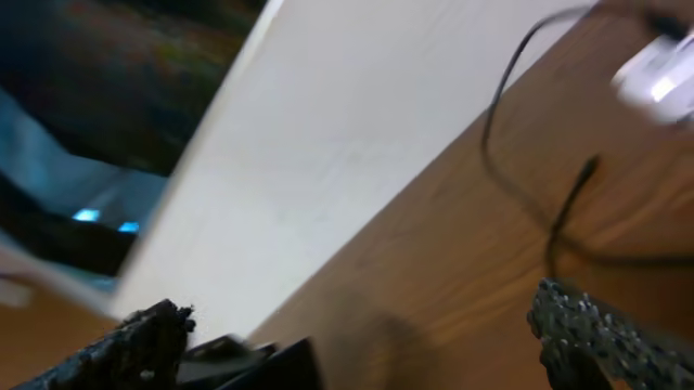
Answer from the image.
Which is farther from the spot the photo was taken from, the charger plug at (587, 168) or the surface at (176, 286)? surface at (176, 286)
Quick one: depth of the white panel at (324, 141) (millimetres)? 629
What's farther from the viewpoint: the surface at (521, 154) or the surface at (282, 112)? surface at (282, 112)
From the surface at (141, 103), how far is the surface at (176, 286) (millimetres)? 459
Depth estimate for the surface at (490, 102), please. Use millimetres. 562
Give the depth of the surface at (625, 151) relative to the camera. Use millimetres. 307
